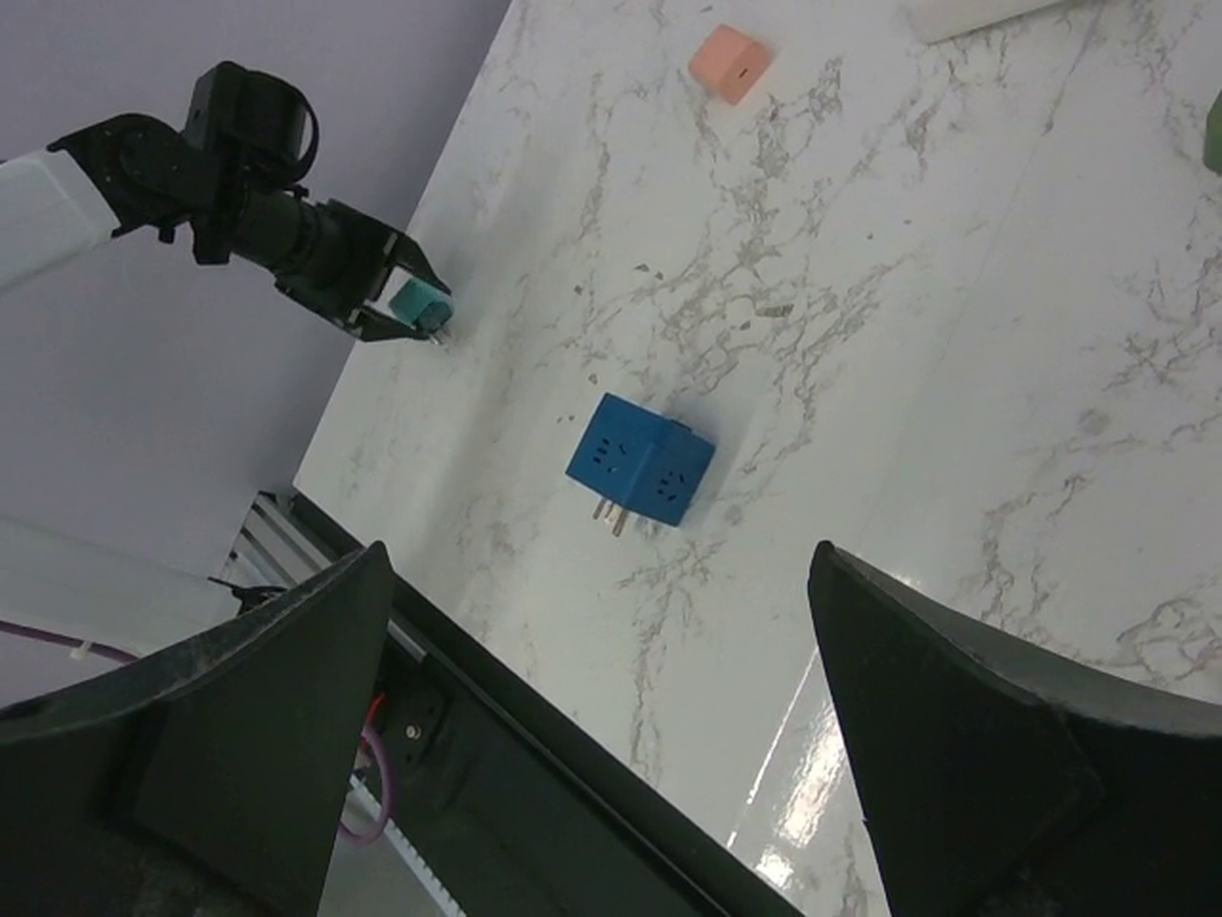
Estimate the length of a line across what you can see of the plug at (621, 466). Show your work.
Actual span ≈ 7.8 cm
Edges: (579, 445), (690, 501)
Span in pixels = √((690 − 579)² + (501 − 445)²) = 124 px
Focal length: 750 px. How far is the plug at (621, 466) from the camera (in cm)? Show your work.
Distance from the camera = focal length × actual span / span in pixels = 750 × 7.8 / 124 = 47.2 cm
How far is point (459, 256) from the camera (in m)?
0.717
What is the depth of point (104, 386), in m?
0.697
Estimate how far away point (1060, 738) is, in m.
0.068
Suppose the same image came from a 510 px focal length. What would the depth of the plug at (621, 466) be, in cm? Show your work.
Distance from the camera = focal length × actual span / span in pixels = 510 × 7.8 / 124 = 32.1 cm
